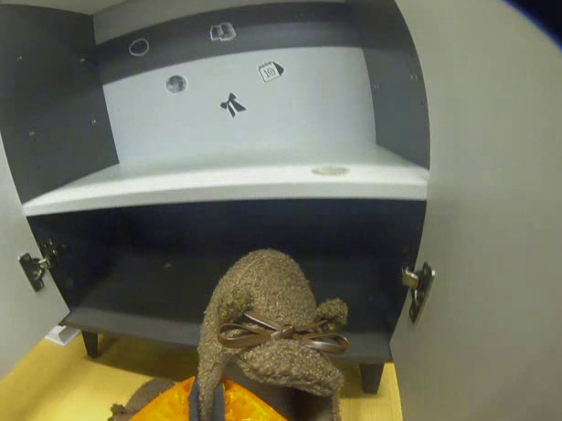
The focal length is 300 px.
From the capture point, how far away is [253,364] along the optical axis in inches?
4.53

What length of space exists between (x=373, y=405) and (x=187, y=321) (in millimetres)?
295

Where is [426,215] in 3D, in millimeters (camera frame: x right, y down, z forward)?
(128, 0, 234)

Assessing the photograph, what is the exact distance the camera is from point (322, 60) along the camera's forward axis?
0.46m

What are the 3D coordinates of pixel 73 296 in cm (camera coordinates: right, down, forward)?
(-31.2, 14.2, 34.6)

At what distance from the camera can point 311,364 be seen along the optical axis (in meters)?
0.12

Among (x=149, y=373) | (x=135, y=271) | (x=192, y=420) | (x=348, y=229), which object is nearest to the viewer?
(x=192, y=420)

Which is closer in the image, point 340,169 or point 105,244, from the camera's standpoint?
point 340,169

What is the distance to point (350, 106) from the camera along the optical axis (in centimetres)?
48.5

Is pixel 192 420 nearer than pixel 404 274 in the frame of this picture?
Yes

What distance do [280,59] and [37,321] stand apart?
610mm

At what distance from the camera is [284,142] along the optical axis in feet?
1.72

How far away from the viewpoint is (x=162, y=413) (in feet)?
0.27

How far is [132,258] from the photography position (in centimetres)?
49.2

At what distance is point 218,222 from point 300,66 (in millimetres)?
367

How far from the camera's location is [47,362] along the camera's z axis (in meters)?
0.33

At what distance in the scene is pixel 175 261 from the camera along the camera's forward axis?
479mm

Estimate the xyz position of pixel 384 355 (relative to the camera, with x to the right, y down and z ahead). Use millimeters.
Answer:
(124, 168, 271)

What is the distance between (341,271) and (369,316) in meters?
0.11

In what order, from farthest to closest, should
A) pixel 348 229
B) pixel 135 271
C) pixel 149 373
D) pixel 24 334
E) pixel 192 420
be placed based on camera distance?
1. pixel 348 229
2. pixel 135 271
3. pixel 149 373
4. pixel 24 334
5. pixel 192 420

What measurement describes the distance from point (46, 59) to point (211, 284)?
1.742 feet

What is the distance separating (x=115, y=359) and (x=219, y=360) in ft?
1.29

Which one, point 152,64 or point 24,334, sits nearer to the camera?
point 24,334
